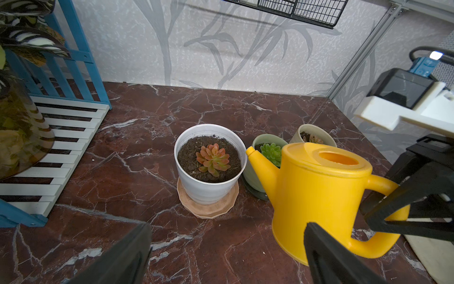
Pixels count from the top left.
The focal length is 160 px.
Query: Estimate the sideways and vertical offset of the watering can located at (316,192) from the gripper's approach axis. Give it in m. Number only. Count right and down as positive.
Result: (0.098, 0.035)
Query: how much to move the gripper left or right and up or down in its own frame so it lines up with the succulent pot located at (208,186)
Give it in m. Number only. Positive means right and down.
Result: (-0.026, 0.079)
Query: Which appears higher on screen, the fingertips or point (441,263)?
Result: the fingertips
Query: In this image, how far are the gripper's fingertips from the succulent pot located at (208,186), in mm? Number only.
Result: 150
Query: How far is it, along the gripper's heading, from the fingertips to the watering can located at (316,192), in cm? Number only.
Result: 6.7
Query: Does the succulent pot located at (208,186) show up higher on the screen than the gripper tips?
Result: yes
